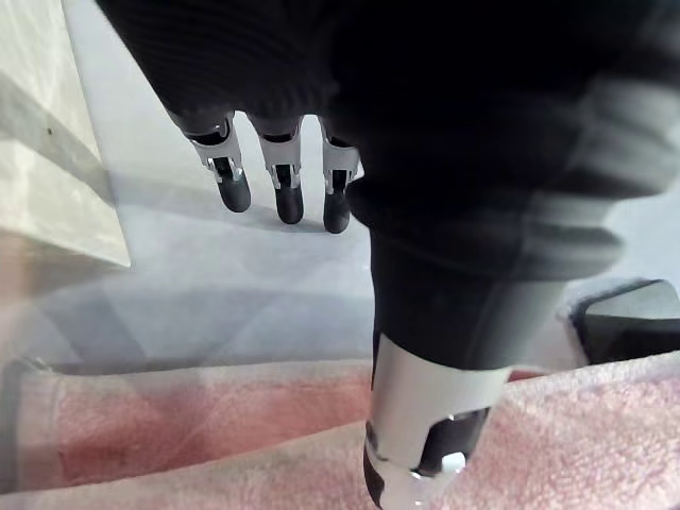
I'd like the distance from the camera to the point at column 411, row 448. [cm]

7.5cm

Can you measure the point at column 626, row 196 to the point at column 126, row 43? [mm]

99mm

